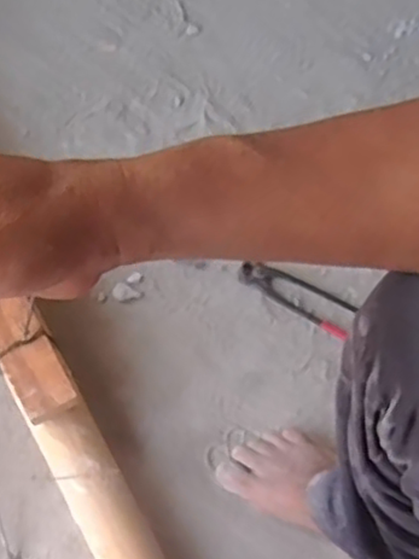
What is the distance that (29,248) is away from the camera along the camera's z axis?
0.27m

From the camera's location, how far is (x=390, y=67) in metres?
0.96

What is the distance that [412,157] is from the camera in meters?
0.32

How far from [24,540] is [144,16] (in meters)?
0.66

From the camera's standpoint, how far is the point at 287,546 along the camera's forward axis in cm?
74.6

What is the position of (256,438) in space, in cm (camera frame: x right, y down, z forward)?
(4.9, 17.0, 76.0)

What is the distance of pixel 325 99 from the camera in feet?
2.98

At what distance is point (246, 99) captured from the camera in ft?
3.00

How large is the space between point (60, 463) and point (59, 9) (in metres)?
0.58

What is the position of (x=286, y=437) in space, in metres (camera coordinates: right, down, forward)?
(0.079, 0.167, 0.756)

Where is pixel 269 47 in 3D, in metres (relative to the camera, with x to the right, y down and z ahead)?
(0.069, -0.280, 0.931)

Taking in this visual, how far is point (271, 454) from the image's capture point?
0.75 m

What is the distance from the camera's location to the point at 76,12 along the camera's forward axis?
3.078 ft

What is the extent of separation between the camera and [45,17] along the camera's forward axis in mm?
931

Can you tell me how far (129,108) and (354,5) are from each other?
12.32 inches
